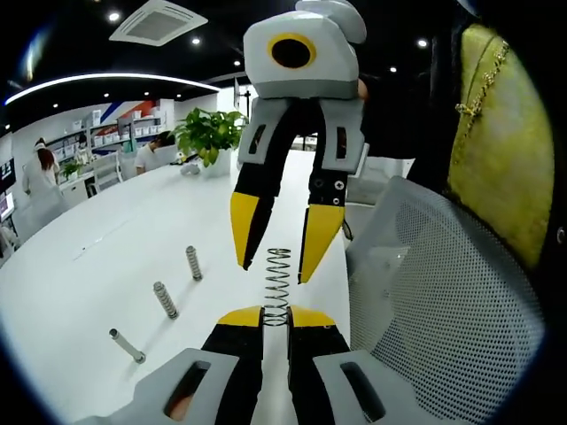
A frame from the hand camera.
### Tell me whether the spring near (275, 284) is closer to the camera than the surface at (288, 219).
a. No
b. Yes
b

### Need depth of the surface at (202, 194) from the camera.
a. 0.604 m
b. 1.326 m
a

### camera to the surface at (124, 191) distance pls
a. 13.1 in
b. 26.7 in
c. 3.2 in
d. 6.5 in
b

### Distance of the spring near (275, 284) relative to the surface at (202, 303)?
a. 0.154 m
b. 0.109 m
b

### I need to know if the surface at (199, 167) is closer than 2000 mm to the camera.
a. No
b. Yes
b

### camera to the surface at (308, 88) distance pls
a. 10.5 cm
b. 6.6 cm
a

